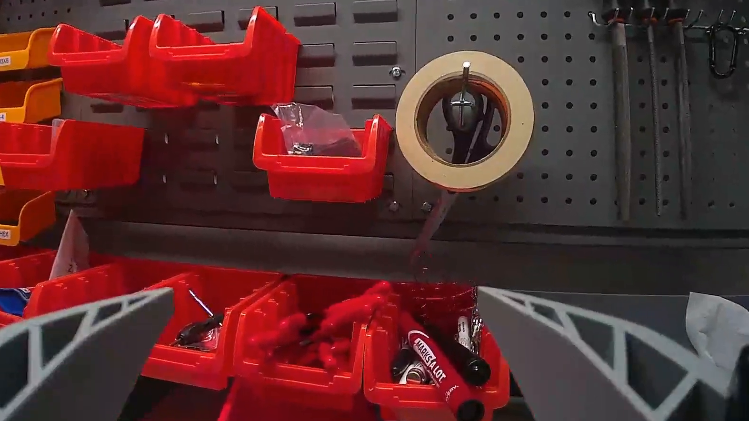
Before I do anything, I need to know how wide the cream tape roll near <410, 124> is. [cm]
approximately 11.5 cm

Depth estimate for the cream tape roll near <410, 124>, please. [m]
approximately 0.404 m

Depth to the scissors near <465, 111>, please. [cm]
approximately 45.0 cm

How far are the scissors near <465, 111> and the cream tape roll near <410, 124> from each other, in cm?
approximately 8.0 cm

